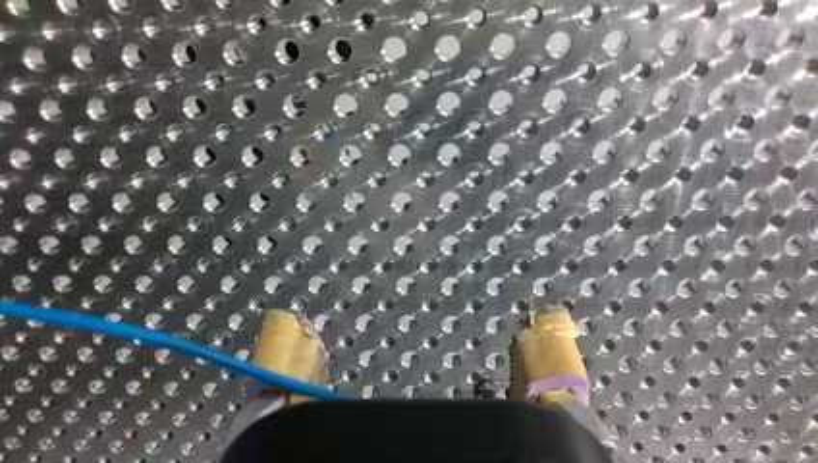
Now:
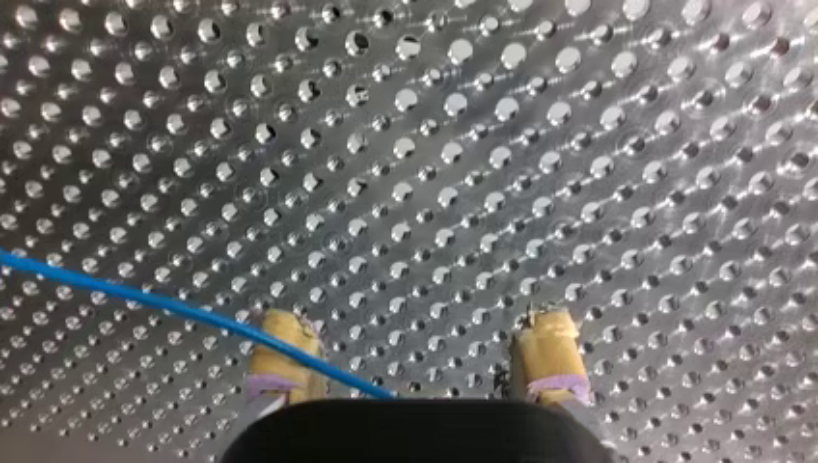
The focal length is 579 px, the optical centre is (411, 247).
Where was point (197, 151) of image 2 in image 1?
[181, 183]
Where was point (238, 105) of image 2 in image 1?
[220, 129]
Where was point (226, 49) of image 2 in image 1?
[204, 71]
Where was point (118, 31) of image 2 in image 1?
[87, 66]
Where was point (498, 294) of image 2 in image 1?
[511, 299]
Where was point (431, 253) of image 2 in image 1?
[436, 264]
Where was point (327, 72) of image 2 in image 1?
[311, 84]
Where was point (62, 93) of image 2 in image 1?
[32, 137]
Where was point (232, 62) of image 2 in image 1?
[211, 85]
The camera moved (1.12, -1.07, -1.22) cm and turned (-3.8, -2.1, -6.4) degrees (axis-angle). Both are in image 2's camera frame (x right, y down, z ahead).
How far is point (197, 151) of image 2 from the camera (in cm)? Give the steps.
Match in image 1: (181, 183)
Lens distortion: small
Without the rotation = (181, 183) rotated by (3.8, 2.1, 6.4) degrees = (213, 121)
Parallax in y = 121 - 151 = -30 px
Pixels from centre = 121 - 247 = -126 px
Depth = (focal length * move down - pixels from centre * move ahead) / parallax = (579 * (-1.07) - (-126) * (-1.22)) / (-30) = (-619.53 - 153.72) / (-30) = -773.25 / (-30) = 25.8 cm
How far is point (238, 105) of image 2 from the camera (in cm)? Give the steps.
Match in image 1: (220, 129)
Lens distortion: small
Without the rotation = (220, 129) rotated by (3.8, 2.1, 6.4) degrees = (257, 70)
Parallax in y = 70 - 105 = -35 px
Pixels from centre = 70 - 247 = -177 px
Depth = (focal length * move down - pixels from centre * move ahead) / parallax = (579 * (-1.07) - (-177) * (-1.22)) / (-35) = (-619.53 - 215.94) / (-35) = -835.47 / (-35) = 23.9 cm
